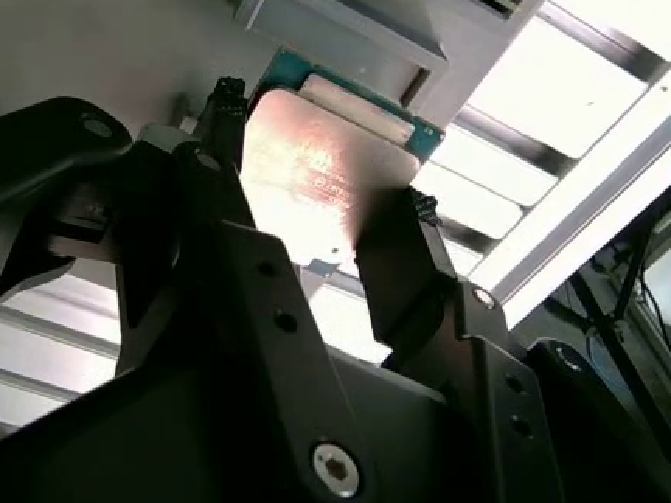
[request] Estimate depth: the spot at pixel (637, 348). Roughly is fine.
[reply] 110 centimeters or so.
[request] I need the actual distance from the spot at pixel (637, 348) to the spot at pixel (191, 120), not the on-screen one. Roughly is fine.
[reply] It's about 109 centimeters.
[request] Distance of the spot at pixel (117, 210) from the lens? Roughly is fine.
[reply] Roughly 10 centimeters.
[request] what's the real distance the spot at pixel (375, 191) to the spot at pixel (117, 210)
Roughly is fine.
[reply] They're about 7 centimeters apart.
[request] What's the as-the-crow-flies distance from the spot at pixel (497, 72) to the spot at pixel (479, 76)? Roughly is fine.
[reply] I'd say 1 centimeter.
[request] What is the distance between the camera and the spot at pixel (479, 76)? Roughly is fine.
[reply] Around 18 centimeters.
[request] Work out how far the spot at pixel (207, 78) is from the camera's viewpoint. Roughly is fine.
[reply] About 17 centimeters from the camera.
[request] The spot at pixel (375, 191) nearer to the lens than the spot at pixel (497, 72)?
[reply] Yes
